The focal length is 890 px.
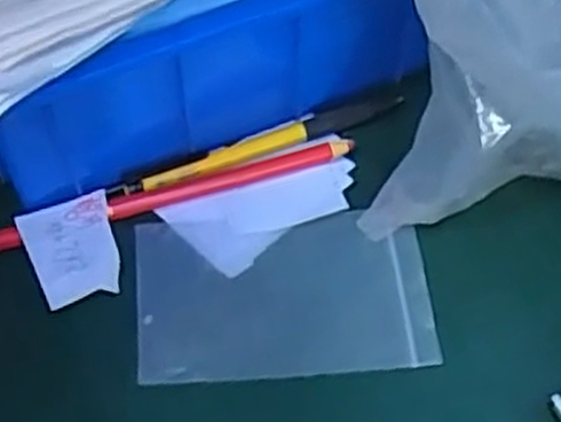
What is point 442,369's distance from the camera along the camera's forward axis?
0.360m

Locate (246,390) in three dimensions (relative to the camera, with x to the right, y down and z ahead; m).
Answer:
(-0.014, 0.073, 0.356)

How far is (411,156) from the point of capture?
394mm

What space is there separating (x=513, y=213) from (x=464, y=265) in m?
0.037

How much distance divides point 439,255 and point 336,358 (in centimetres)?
7.1

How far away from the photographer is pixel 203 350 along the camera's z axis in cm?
36.1

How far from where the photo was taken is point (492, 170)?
416 millimetres

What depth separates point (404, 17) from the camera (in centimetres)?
40.0

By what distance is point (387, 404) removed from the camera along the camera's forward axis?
1.169ft

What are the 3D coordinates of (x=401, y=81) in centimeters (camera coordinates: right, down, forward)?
(6.0, -6.3, 45.1)

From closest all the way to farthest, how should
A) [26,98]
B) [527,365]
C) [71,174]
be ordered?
1. [26,98]
2. [527,365]
3. [71,174]

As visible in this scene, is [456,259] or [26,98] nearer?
[26,98]

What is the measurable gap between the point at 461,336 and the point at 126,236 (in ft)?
0.502

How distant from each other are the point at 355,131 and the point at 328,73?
0.034 m

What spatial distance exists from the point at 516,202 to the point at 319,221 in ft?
0.303

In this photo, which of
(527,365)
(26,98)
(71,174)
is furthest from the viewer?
(71,174)

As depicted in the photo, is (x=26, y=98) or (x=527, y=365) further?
(x=527, y=365)

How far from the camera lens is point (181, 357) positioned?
1.176ft

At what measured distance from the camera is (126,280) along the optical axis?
1.254ft

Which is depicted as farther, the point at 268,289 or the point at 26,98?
the point at 268,289

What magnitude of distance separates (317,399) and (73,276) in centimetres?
11.5

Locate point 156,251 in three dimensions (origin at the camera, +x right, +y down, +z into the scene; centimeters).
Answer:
(-5.5, 1.8, 39.0)

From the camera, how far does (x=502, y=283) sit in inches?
15.28
